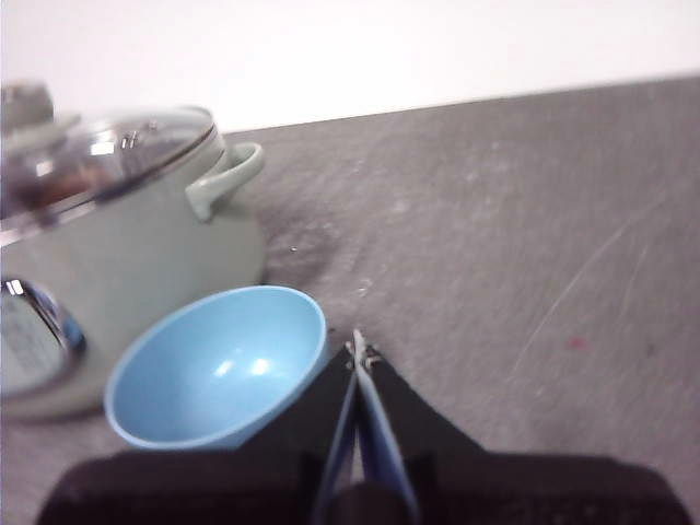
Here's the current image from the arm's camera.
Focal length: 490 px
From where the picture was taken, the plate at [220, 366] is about 31.5 cm away.
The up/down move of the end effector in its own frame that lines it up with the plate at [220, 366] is 10.5 cm down.
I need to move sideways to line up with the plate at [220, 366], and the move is 8.8 cm left.
